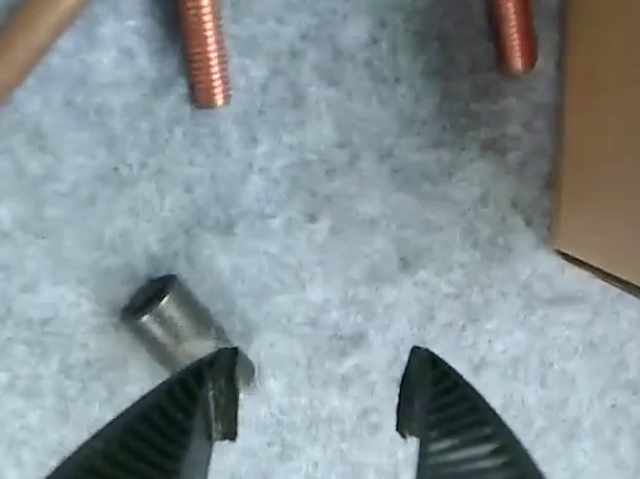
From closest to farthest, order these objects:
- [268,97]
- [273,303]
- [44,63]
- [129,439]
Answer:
[129,439] < [44,63] < [268,97] < [273,303]

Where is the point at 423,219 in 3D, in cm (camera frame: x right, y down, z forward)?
(3.0, -0.6, 17.0)

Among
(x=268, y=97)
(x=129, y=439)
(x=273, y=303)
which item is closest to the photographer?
(x=129, y=439)

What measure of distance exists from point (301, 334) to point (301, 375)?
0.047ft

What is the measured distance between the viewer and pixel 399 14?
0.146 meters

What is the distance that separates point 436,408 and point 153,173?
0.083 m

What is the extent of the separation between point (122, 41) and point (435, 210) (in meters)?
0.097

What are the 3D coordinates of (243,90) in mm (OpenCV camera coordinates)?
(-18, -36, 137)

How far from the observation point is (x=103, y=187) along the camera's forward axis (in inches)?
5.22

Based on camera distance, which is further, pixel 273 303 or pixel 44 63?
pixel 273 303

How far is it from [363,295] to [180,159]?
68mm

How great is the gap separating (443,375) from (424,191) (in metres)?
0.070

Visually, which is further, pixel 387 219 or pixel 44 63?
pixel 387 219

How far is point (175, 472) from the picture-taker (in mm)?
87

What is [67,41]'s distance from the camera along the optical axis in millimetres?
119

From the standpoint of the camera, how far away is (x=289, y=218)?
154mm

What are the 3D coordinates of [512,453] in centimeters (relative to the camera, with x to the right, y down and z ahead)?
(3.0, 3.3, 9.2)

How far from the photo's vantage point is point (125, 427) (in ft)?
0.307

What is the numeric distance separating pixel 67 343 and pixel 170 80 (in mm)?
70

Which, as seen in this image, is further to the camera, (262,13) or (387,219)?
(387,219)

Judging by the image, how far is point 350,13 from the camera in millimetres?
141

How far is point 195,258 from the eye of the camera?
0.148 meters

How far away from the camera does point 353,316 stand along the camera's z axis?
17.4 centimetres
